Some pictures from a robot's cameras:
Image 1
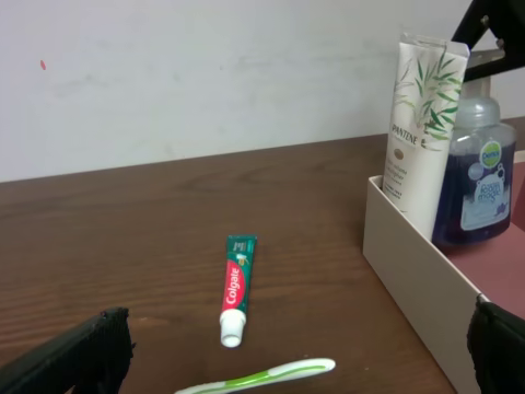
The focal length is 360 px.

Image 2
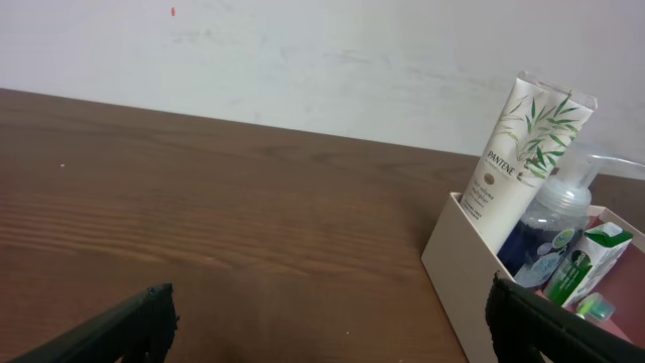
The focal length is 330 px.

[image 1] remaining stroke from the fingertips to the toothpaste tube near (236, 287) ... 18cm
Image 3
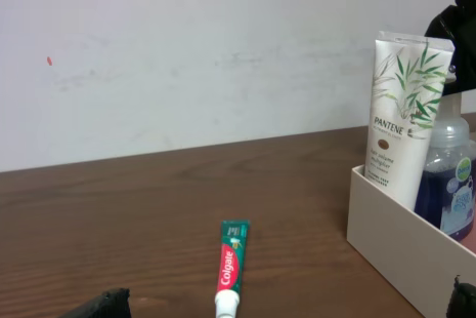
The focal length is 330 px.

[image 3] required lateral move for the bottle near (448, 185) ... Right
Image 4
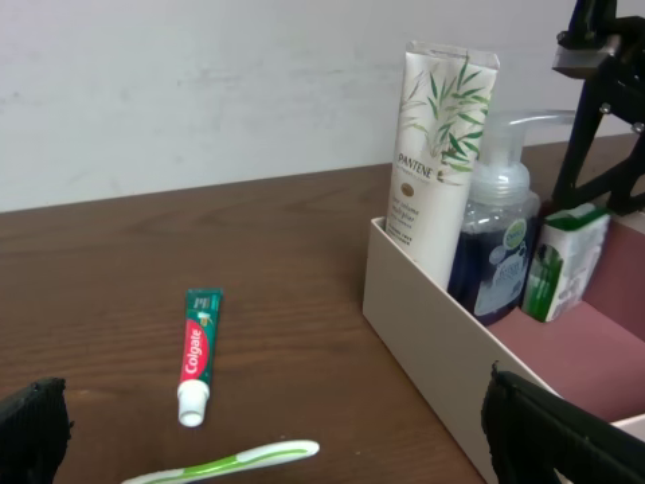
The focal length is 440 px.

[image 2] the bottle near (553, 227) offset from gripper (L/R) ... 21cm to the right
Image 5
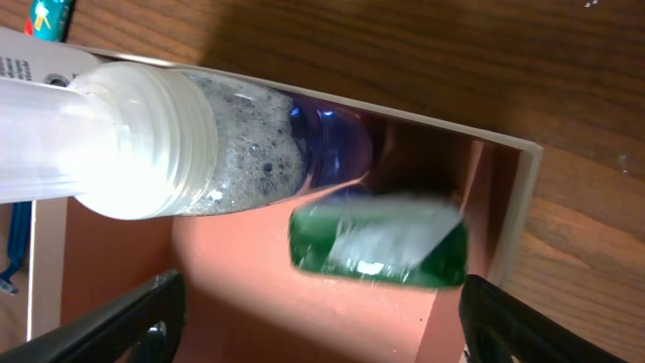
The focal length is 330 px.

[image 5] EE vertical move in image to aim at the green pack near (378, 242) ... Up
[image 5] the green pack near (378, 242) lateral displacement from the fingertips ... 2cm to the right
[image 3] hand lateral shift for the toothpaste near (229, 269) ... 5cm to the left
